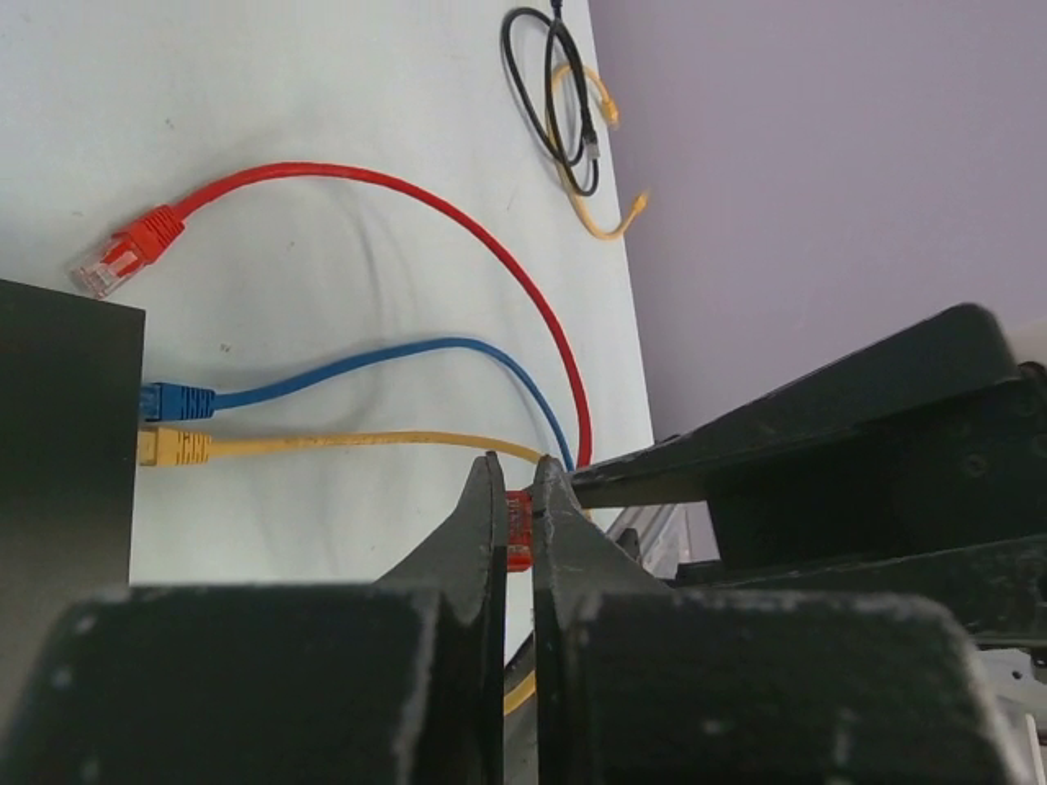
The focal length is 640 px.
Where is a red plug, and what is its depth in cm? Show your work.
Location: (136, 246)
Edge pixels: (82, 285), (175, 216)
Size in the image = sqrt((175 - 82)**2 + (285 - 216)**2) = 116 px
True size ~ 4.1 cm
Distance from the camera = focal length * true size / size in the image = 640 * 4.1 / 116 = 22.6 cm
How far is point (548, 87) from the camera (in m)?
0.525
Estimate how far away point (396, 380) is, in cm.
34.7
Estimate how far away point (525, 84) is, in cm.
50.7
